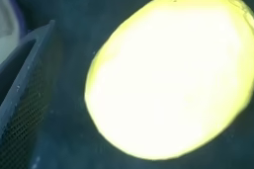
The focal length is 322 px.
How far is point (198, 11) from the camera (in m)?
0.117
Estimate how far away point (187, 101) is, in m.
0.121
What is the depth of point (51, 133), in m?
0.187
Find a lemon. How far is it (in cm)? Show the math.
Pixel: (175, 72)
Edges: (124, 20), (228, 124)
Apparent size = sqrt((228 - 124)^2 + (124 - 20)^2) = 147 px
Physical size: about 5.8 cm
Depth = focal length * physical size / apparent size = 322 * 5.8 / 147 = 12.7 cm
